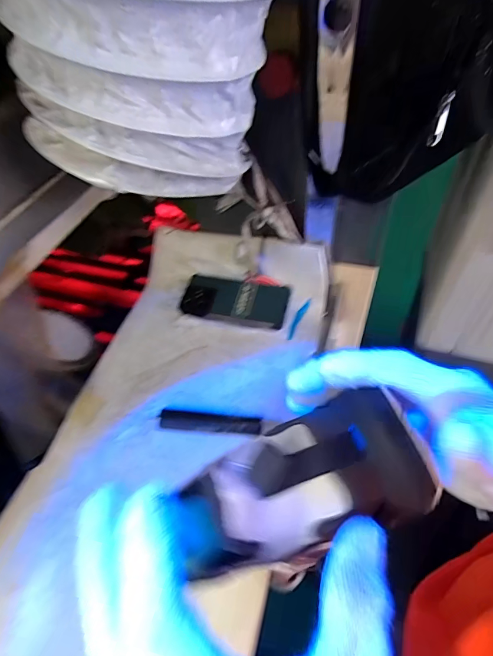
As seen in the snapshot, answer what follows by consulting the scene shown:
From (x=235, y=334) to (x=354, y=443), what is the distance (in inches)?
14.60

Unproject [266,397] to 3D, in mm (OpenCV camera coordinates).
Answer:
(26, 91, 498)

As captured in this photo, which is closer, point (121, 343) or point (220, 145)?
point (220, 145)

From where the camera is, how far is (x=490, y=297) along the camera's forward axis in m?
0.674

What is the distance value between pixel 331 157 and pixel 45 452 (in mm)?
495

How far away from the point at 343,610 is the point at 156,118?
335 millimetres

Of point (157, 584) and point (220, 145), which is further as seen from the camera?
point (220, 145)

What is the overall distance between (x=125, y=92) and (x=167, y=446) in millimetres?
371

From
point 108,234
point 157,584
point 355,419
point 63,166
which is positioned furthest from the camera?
point 108,234

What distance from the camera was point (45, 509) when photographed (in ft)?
1.383

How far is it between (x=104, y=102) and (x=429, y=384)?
30.2cm

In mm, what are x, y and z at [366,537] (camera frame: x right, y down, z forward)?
(58, 101, 183)

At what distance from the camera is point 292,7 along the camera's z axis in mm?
356

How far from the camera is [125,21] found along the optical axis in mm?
247

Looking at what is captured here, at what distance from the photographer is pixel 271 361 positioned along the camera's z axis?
534 millimetres

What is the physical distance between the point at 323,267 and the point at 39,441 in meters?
0.438

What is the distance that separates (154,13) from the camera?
244 mm

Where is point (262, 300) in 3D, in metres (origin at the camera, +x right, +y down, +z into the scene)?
(0.024, -0.042, 0.584)

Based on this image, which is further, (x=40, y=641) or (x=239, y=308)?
(x=239, y=308)

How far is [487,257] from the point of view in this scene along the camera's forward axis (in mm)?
626

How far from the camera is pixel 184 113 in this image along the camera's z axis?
0.997 feet

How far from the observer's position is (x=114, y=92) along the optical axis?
0.284 meters

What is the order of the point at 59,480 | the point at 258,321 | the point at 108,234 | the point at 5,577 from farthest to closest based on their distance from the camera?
the point at 108,234 > the point at 258,321 > the point at 59,480 > the point at 5,577
